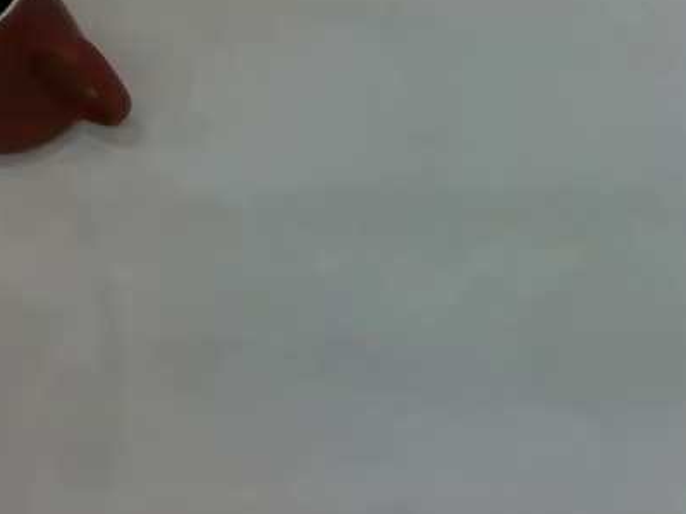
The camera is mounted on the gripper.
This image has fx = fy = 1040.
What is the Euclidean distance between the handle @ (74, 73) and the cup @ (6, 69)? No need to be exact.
3 centimetres
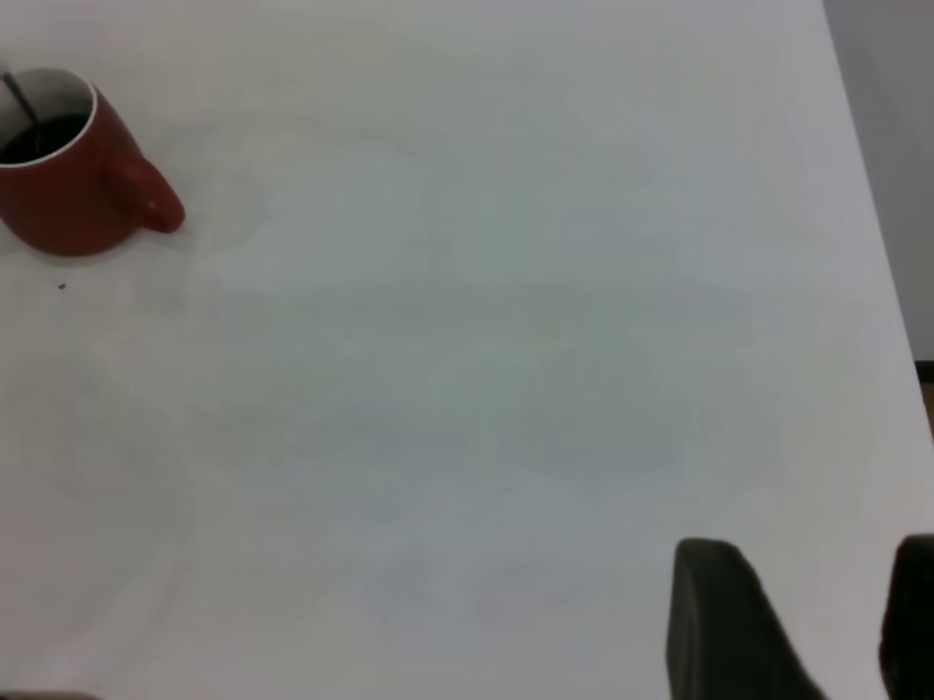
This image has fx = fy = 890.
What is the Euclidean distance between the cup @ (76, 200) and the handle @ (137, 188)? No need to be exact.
4 centimetres
